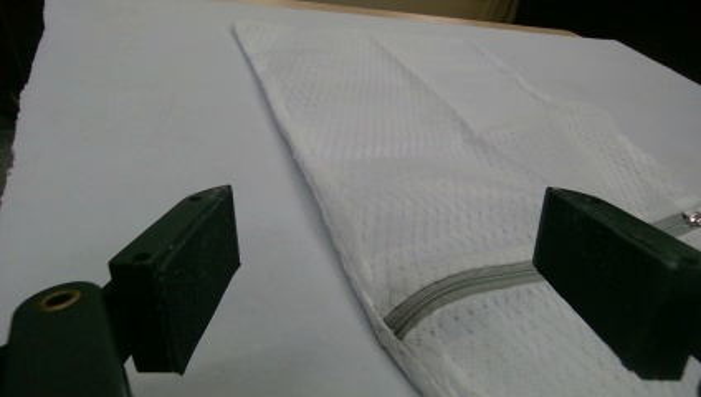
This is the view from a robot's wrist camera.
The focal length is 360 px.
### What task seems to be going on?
The gripper seems to be getting ready to grasp or handle a white mesh bag lying flat.

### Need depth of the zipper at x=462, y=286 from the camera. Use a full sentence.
The distance between the lens and the zipper at x=462, y=286 is 18.4 centimetres.

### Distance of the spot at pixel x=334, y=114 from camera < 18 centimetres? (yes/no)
no

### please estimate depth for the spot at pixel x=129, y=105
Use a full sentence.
Along the camera's viewing axis, the spot at pixel x=129, y=105 is 23.5 centimetres out.

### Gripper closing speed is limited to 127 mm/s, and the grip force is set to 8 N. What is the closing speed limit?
The gripper's closing speed is limited to 127 mm/s.

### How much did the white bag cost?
Can't tell from the photo.

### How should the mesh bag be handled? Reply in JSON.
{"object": "mesh bag", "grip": "gentle pinch on a fabric edge", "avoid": "snagging or tearing the mesh", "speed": "slow"}

